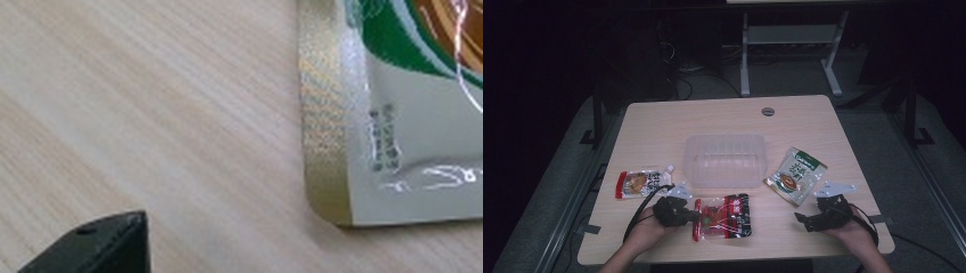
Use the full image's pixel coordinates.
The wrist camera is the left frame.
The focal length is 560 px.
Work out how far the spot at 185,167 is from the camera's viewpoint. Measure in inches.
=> 5.3
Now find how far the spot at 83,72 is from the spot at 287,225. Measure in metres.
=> 0.069
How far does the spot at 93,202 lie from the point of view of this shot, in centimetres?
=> 13.3
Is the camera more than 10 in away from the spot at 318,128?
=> no
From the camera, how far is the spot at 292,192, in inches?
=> 5.0
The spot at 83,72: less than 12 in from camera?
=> yes
